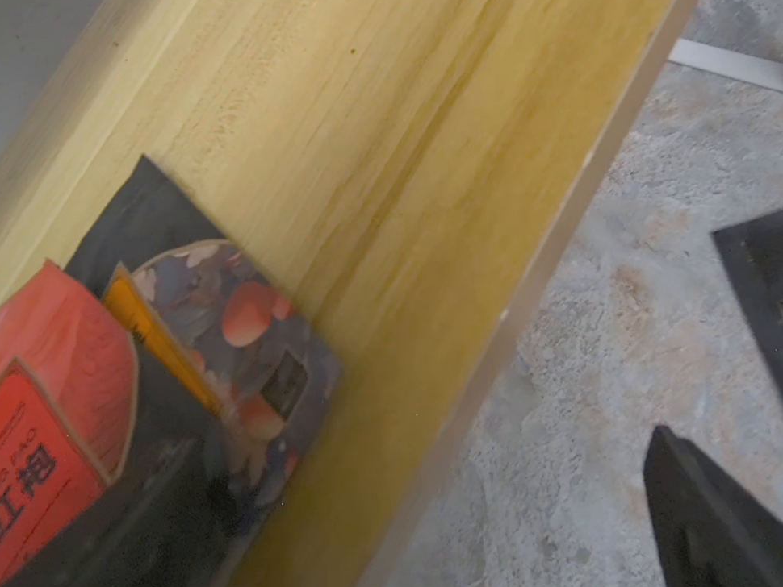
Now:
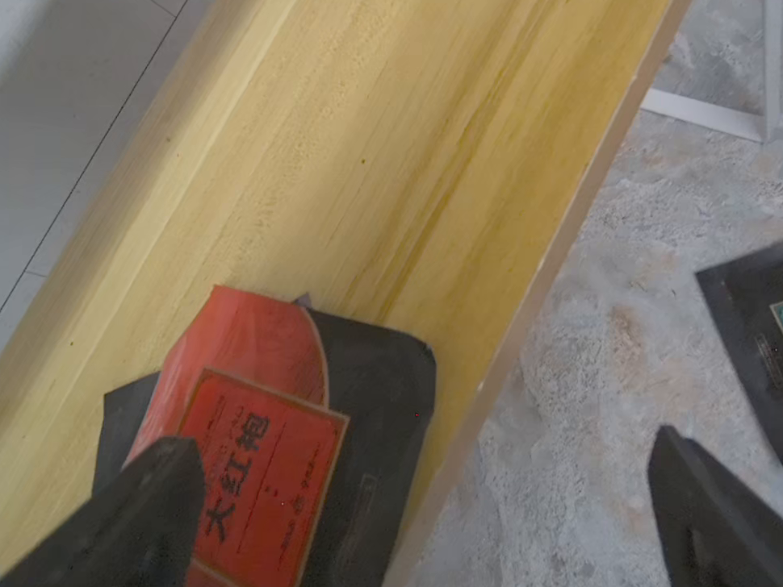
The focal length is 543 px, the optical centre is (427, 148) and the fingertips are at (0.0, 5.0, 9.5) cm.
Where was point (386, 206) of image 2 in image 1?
[380, 100]
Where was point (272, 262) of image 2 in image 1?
[234, 174]
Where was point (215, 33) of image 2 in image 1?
out of view
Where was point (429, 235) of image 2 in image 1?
[436, 132]
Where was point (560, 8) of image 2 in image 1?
out of view
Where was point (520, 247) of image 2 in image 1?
[558, 139]
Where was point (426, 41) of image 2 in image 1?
out of view
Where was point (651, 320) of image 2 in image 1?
[661, 283]
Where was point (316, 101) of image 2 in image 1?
out of view
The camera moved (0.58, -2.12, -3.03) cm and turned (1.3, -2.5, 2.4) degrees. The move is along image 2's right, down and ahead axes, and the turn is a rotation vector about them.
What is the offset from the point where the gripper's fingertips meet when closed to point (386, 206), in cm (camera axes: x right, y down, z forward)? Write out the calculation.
In image 1: (380, 100)
Lens distortion: small
With the camera's turn undone = (380, 100) rotated by (-1.3, 2.5, -2.4) degrees = (402, 114)
Shift in y = 114 − 206 = -92 px
Pixels from centre = 114 − 148 = -34 px
Depth = (focal length × move down − pixels from centre × move ahead) ÷ shift = (543 × (-2.12) − (-34) × (-3.03)) ÷ (-92) = (-1151.16 − 103.02) ÷ (-92) = -1254.18 ÷ (-92) = 13.6 cm
Right of the camera ≈ -1.0 cm
Down from the camera ≈ 1.3 cm
From the fingertips = (right, down, depth) − fingertips = (-1.0, 1.3, 13.6) − (0.0, 5.0, 9.5) = (-1.0, -3.7, 4.1) cm
Between the fingers? no
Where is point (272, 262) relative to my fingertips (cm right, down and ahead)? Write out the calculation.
In image 1: (234, 174)
Lens distortion: small, but non-square pixels can throw off triangulation
Estimated depth ≈ 15.9 cm
Right of the camera ≈ -4.5 cm
Down from the camera ≈ 3.1 cm
From the fingertips = (right, down, depth) − fingertips = (-4.5, 3.1, 15.9) − (0.0, 5.0, 9.5) = (-4.5, -1.9, 6.4) cm
Between the fingers? no
